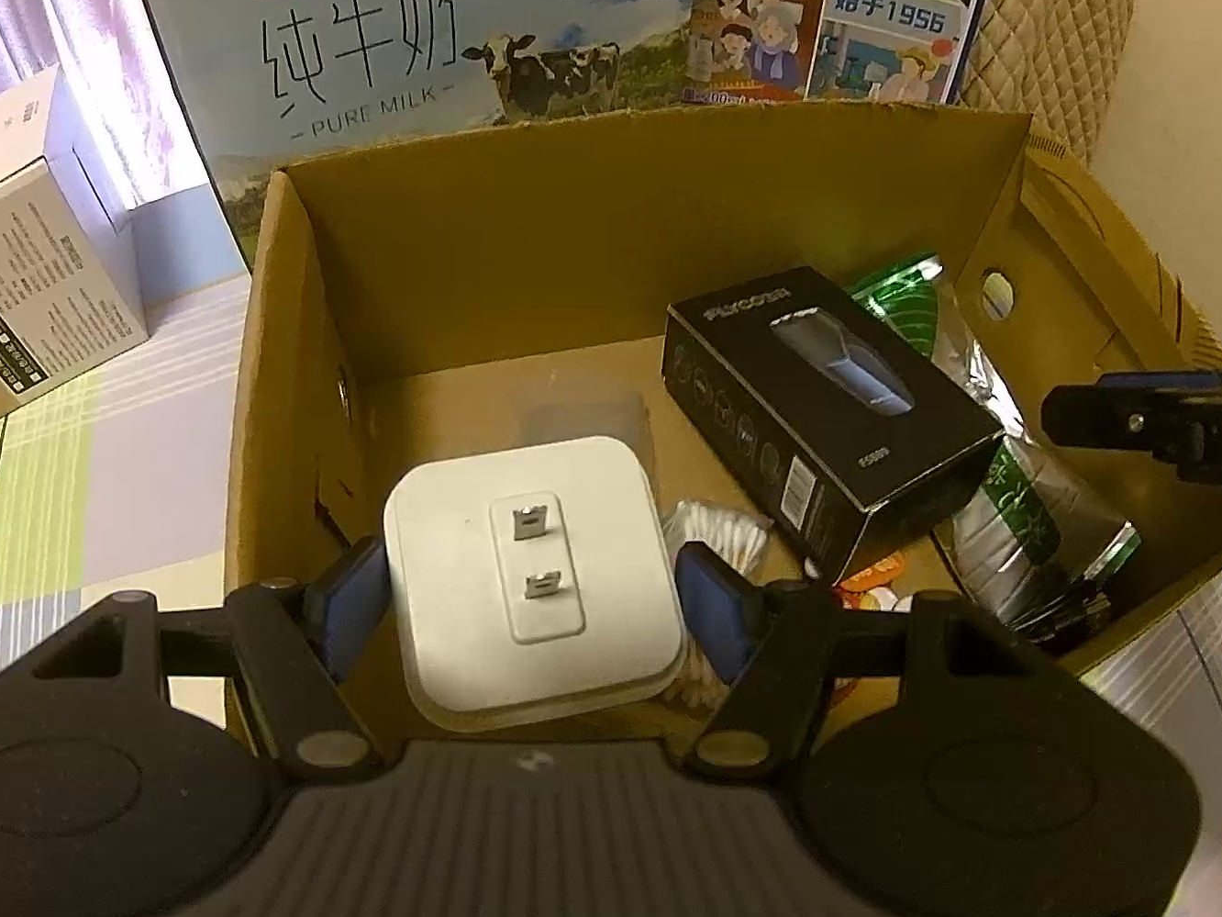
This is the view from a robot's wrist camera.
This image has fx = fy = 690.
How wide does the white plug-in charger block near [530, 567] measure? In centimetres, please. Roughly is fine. about 6 centimetres
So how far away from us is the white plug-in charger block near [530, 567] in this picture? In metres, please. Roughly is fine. about 0.13 metres
